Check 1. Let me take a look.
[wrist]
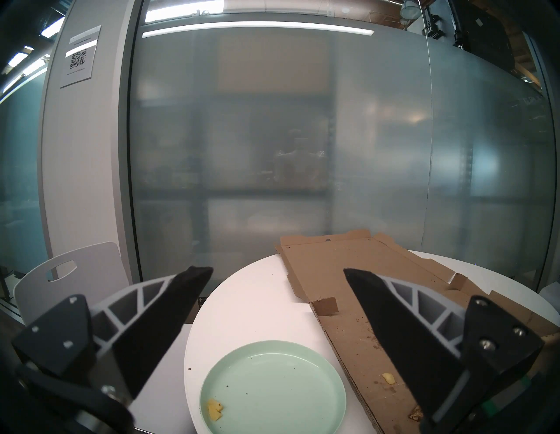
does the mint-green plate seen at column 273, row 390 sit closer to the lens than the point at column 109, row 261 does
yes
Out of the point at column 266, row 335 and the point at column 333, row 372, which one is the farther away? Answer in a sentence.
Looking at the point at column 266, row 335 and the point at column 333, row 372, the one further back is the point at column 266, row 335.
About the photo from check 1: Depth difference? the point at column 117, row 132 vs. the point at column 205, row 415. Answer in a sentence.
Behind the point at column 205, row 415, at a greater camera distance, sits the point at column 117, row 132, by 22in.
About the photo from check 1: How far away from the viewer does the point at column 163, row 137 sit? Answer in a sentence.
In camera coordinates, the point at column 163, row 137 has a depth of 34in.
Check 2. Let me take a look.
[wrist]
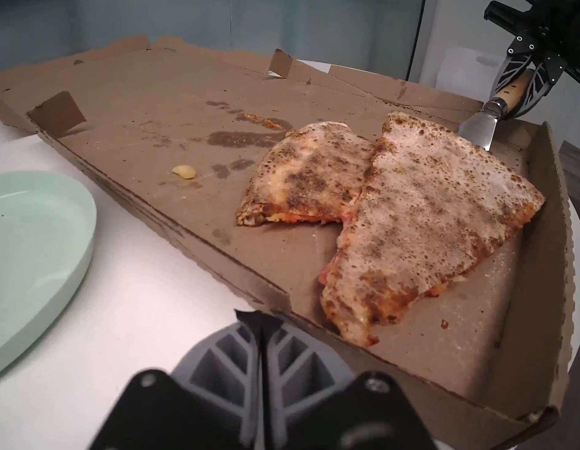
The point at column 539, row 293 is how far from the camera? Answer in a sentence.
The distance between the camera and the point at column 539, row 293 comes out to 5in.
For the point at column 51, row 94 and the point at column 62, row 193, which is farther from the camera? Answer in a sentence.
Of the point at column 51, row 94 and the point at column 62, row 193, the one sitting further away is the point at column 51, row 94.
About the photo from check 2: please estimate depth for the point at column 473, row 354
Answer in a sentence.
Measured from the camera, the point at column 473, row 354 is 5in away.
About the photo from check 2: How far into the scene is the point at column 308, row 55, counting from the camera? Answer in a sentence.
The point at column 308, row 55 has a depth from the camera of 48in.
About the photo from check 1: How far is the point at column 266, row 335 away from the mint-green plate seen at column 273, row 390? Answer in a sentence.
The vector from the point at column 266, row 335 to the mint-green plate seen at column 273, row 390 has a length of 5in.
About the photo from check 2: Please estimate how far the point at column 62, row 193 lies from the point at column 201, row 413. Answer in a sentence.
Measured in 3D, the distance from the point at column 62, row 193 to the point at column 201, row 413 is 8in.
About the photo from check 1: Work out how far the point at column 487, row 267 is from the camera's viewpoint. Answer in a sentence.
The camera depth at the point at column 487, row 267 is 40in.
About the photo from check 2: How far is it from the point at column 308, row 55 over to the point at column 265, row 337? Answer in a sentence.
The point at column 308, row 55 and the point at column 265, row 337 sit about 52in from each other.
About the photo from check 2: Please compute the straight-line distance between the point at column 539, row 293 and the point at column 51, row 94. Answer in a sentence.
A straight line from the point at column 539, row 293 to the point at column 51, row 94 would be 25in long.
